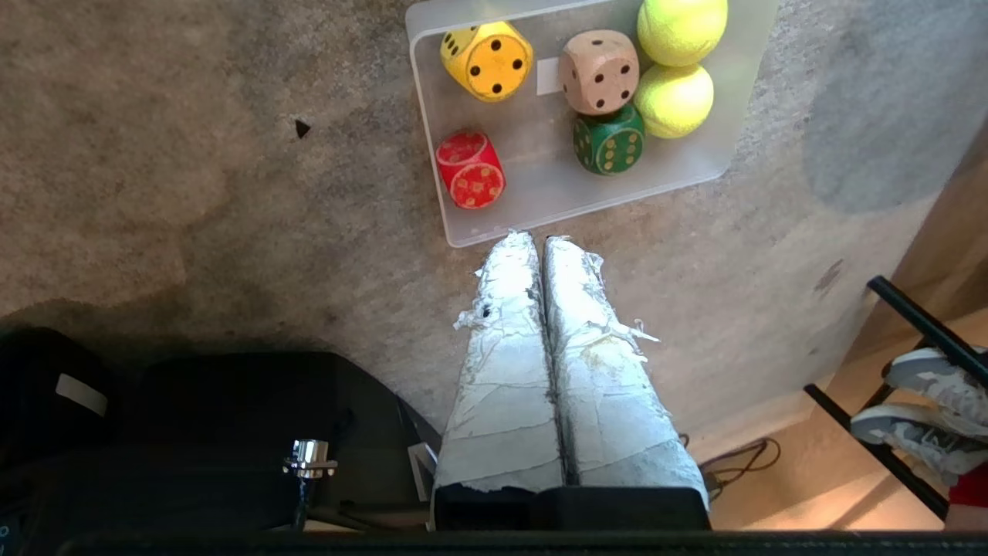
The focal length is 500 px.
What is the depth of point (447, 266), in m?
0.542
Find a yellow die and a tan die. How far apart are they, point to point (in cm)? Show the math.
Yellow die: at (488, 61), depth ≈ 34.2 cm
Tan die: at (600, 72), depth ≈ 37.5 cm
Offset across the image ≈ 8.5 cm
Depth offset = 37.5 - 34.2 = 3.3 cm
Total distance = √(offset across the image² + depth offset²) = √(8.5² + 3.3²) = 9.1 cm
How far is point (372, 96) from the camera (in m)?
0.391
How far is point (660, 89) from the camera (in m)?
0.411
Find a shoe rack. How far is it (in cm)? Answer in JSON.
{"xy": [928, 327], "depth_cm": 82.2}
